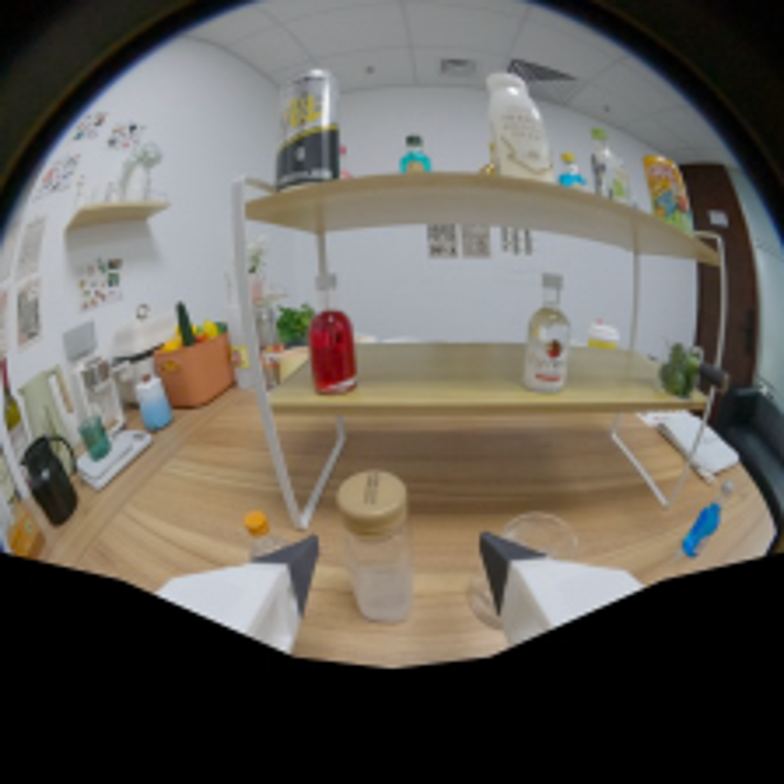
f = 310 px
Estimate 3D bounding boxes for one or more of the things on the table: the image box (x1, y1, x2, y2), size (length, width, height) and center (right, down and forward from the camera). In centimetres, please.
glass jar with lid: [336, 469, 413, 623], [4.1, 3.7, 14.5], [-0.7, 12.4, 18.7] cm

